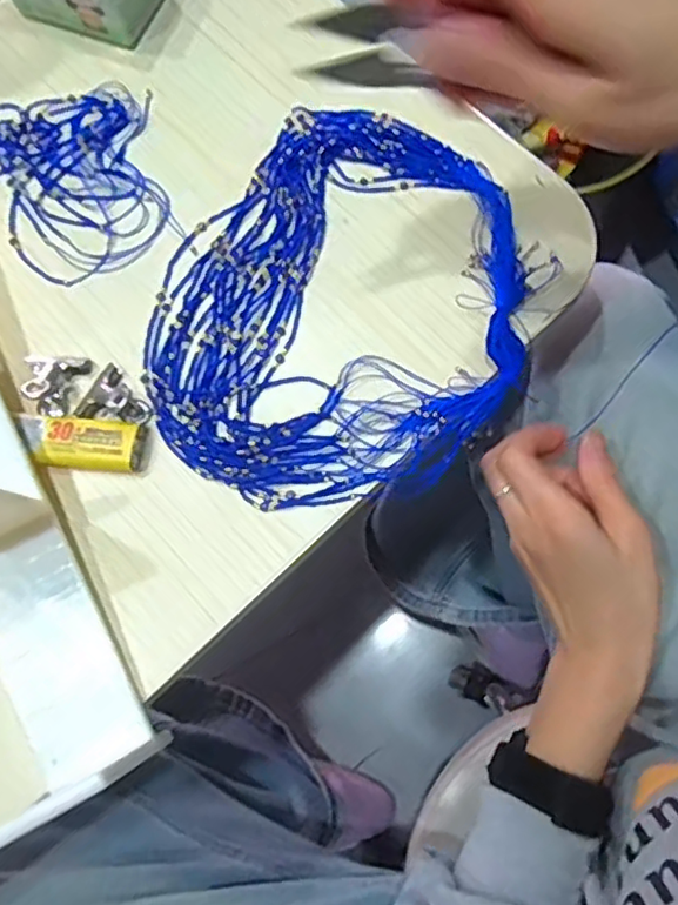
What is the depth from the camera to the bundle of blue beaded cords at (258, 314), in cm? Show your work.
Edges: (337, 108), (337, 505)
Real size across the view ≈ 19.5 cm
Size in pixels = 505 - 108 = 397 px
Focal length ≈ 710 px
Distance = focal length · real size / size in pixels = 710 · 19.5 / 397 = 34.9 cm
